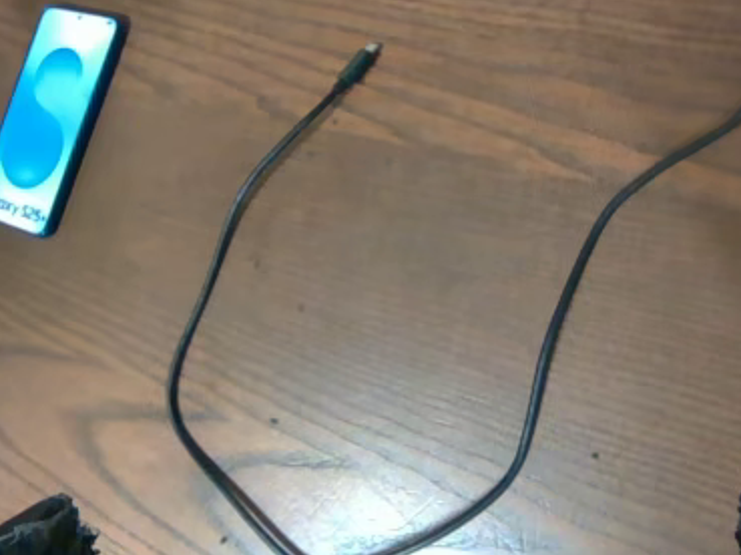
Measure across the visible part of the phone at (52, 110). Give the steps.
Physical size ~ 15.7 cm
Endpoints: (10, 226), (89, 10)
Size in the image = sqrt((89 - 10)**2 + (226 - 10)**2) = 230 px
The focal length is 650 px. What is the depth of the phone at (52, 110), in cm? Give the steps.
Distance from the camera = focal length * physical size / size in the image = 650 * 15.7 / 230 = 44.4 cm
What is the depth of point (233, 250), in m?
0.394
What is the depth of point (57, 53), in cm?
44.8
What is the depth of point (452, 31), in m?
0.369
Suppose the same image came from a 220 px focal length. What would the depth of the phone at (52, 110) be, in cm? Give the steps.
Distance from the camera = focal length * physical size / size in the image = 220 * 15.7 / 230 = 15.0 cm
